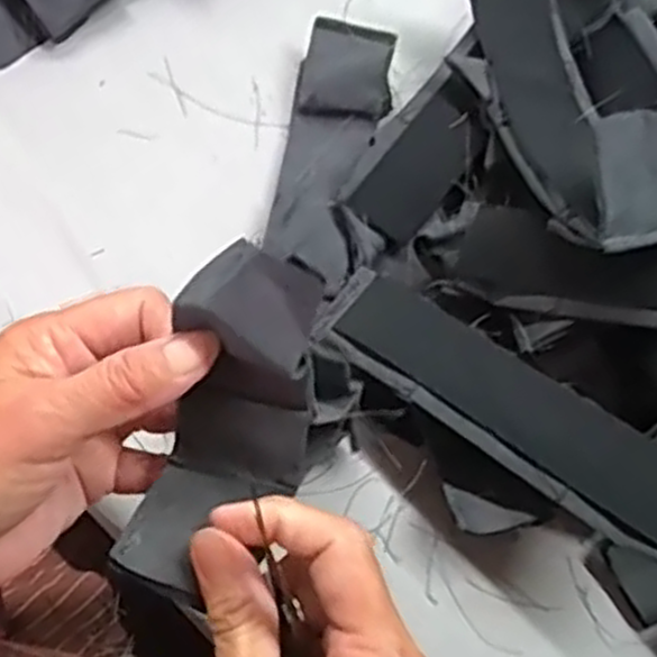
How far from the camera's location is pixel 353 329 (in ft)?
1.404

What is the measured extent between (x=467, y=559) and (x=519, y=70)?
24.3 cm

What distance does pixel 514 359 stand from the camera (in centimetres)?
41.5

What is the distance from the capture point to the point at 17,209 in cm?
48.0

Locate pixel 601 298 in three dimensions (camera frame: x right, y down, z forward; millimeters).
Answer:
(117, -11, 396)

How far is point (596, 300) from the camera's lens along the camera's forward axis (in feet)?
1.303

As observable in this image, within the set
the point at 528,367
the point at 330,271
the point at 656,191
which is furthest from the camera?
the point at 330,271

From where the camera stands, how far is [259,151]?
495 mm

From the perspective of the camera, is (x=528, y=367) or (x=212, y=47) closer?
(x=528, y=367)

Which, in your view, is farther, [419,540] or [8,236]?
[8,236]

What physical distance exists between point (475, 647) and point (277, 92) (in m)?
0.311

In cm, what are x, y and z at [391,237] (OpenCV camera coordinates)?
(3.1, -4.5, 45.8)

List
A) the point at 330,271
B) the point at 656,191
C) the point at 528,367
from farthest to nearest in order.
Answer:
the point at 330,271 → the point at 528,367 → the point at 656,191

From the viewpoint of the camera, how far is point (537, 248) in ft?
1.400

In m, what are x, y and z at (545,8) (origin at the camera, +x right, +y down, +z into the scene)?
(0.107, -0.158, 0.477)

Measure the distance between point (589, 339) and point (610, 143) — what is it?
8.9cm

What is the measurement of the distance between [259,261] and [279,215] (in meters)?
0.214

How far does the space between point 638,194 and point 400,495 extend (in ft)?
0.570

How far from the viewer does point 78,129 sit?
48.5 centimetres

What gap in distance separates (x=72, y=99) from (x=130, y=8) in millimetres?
64

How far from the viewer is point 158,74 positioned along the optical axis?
493 mm

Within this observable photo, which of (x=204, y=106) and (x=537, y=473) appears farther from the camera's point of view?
(x=204, y=106)

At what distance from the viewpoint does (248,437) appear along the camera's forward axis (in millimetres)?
290
